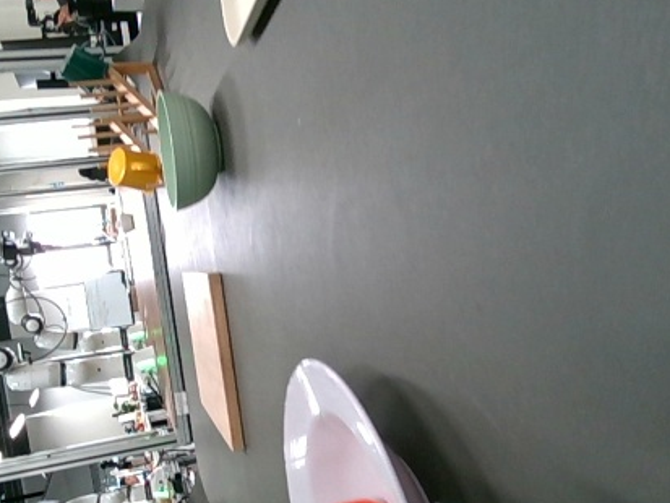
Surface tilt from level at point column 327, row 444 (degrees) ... 32
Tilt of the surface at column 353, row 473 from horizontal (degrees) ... 10
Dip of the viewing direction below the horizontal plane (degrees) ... 20
